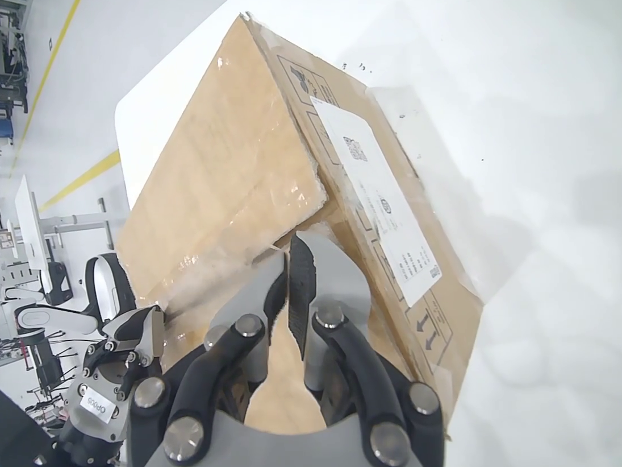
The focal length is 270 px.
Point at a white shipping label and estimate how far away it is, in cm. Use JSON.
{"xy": [376, 190], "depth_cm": 16.9}
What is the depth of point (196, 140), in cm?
16.7
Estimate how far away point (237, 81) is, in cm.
13.5
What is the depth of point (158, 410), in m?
0.064
